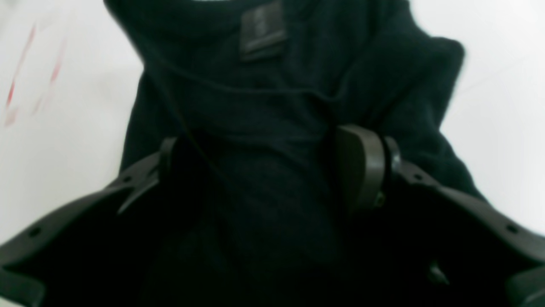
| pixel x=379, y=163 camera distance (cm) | 7 |
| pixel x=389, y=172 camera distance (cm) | 8 |
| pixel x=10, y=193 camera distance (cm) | 17 |
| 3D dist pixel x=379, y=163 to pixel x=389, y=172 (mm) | 5 |
